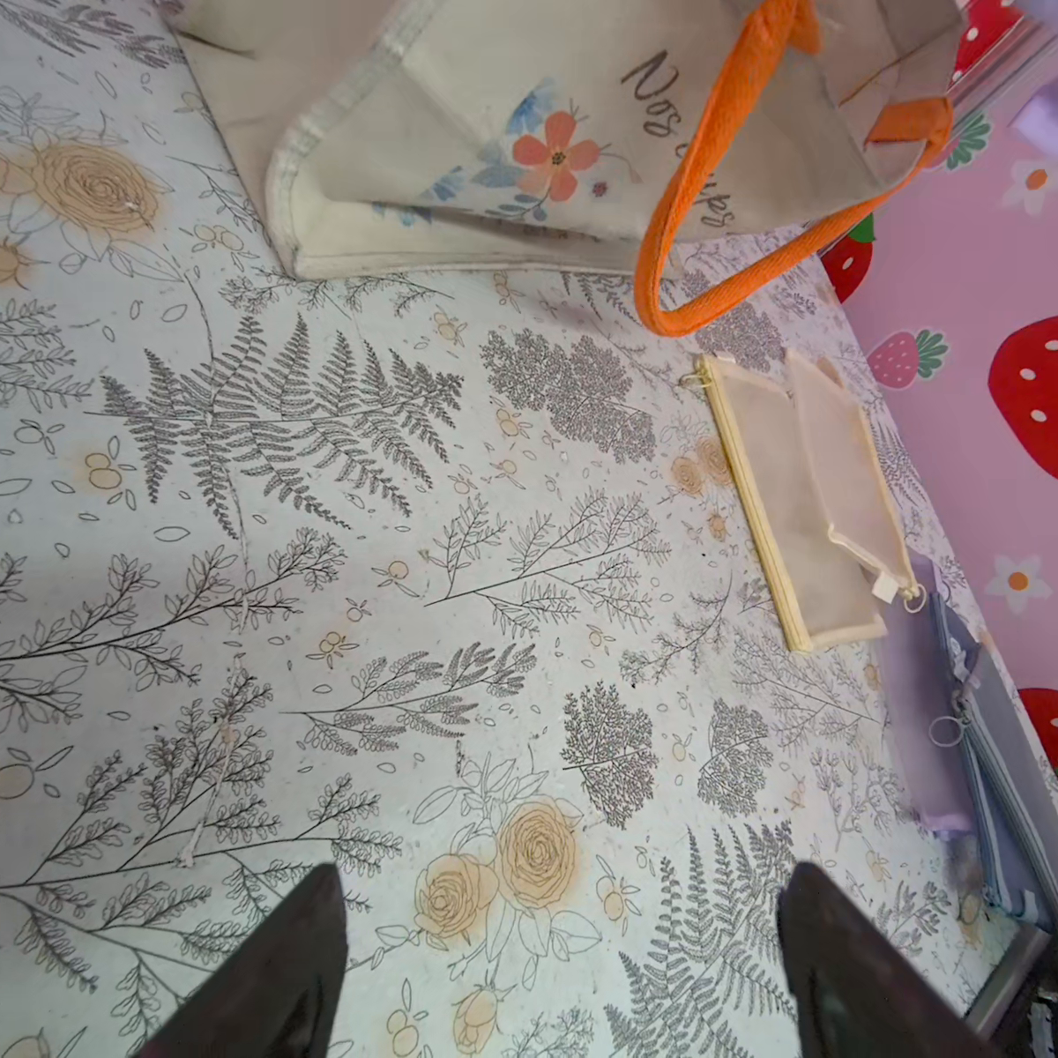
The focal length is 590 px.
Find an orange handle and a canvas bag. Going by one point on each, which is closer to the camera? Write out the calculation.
Orange handle: at (913, 119), depth: about 29.5 cm
Canvas bag: at (443, 134), depth: about 25.5 cm
Depths: 25.5 < 29.5
Answer: canvas bag
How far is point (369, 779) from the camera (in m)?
0.221
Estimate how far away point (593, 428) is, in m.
0.369
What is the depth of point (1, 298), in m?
0.210
